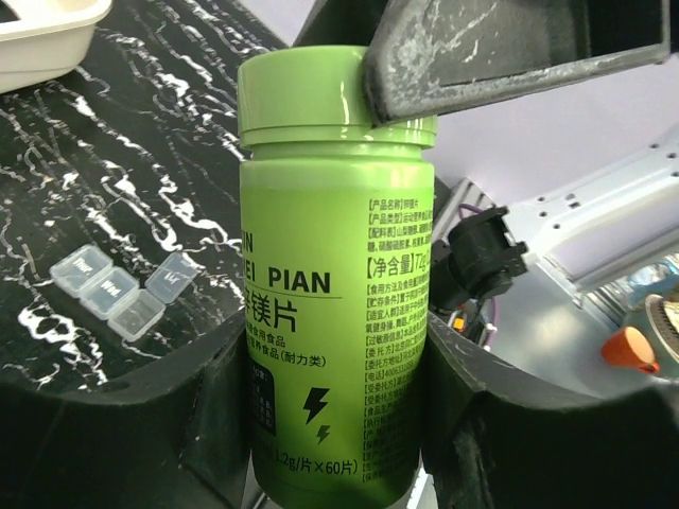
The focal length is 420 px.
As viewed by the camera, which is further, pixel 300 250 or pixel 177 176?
pixel 177 176

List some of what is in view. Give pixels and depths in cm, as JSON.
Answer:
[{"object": "green bottle", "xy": [334, 212], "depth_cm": 8.4}]

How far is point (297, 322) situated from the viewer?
0.299 ft

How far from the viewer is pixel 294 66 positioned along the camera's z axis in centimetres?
8.0

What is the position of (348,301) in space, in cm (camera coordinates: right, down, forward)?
(0.2, 0.9, 8.9)

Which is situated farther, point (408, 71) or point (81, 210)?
point (81, 210)

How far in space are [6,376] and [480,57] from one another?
36.3 cm

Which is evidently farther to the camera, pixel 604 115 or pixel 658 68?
pixel 604 115

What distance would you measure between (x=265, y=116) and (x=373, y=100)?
23 millimetres

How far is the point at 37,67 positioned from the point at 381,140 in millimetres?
466

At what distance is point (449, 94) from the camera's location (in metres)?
0.079

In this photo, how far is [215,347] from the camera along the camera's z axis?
3.89 inches

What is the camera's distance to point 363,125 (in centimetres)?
8.2

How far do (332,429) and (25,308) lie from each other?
332mm

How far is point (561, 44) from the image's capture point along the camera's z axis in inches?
3.62

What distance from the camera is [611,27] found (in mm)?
96

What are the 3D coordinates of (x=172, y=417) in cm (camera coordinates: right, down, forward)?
(-2.7, 2.6, 6.6)

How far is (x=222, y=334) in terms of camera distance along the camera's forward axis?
108mm
